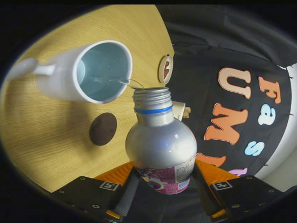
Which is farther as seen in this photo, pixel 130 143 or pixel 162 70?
pixel 162 70

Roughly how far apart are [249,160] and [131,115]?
3.394 feet

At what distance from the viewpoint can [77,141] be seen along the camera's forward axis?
0.668ft

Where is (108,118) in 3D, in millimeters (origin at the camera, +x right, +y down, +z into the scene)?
(-110, 20, 304)

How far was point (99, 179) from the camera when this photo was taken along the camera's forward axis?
0.279ft

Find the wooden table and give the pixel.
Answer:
[48, 143]

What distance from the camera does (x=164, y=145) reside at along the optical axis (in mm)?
86

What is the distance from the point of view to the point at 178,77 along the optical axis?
862 millimetres

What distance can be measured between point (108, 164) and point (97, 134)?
0.620ft

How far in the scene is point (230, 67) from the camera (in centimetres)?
69.8

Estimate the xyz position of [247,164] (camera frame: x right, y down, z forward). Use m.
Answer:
(0.840, 0.530, 0.602)

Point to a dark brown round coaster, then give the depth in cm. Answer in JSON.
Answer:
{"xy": [102, 128], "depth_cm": 29.0}

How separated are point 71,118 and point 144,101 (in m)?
0.168

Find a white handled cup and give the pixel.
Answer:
(88,71)

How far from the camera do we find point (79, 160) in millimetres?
210

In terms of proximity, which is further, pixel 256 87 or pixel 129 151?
pixel 256 87

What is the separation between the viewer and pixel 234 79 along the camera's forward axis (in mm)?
687

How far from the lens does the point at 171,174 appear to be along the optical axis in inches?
3.62

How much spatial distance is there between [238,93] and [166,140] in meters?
0.918

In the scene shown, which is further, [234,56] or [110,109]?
[234,56]

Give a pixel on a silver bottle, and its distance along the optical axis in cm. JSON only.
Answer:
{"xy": [160, 143], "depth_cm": 8.7}
